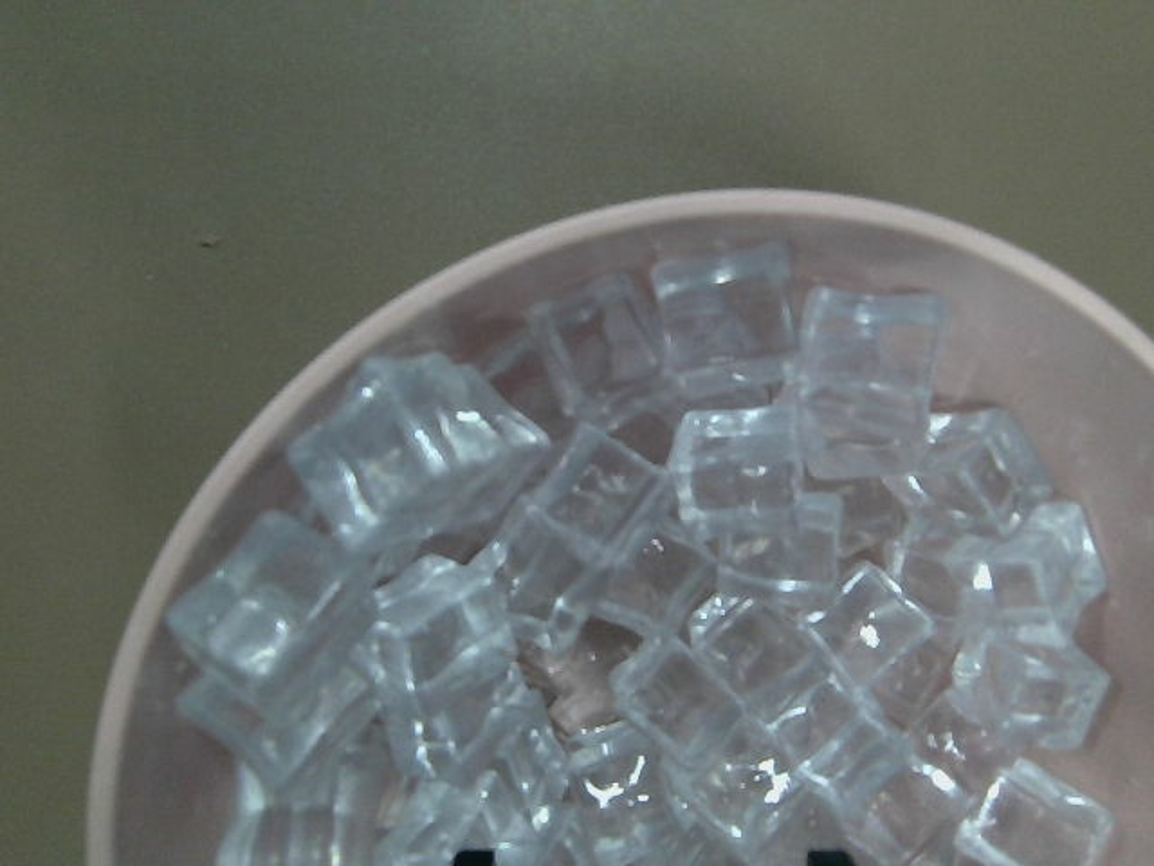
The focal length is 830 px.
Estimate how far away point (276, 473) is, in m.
0.127
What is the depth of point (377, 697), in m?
0.152
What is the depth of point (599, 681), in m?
0.182
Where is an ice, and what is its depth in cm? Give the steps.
Pixel: (898, 329)
Endpoints: (800, 381), (931, 389)
Apparent size = √((931 - 800)² + (389 - 381)²) = 131 px
Physical size ≈ 2.4 cm
Distance = focal length · physical size / apparent size = 830 · 2.4 / 131 = 15.2 cm
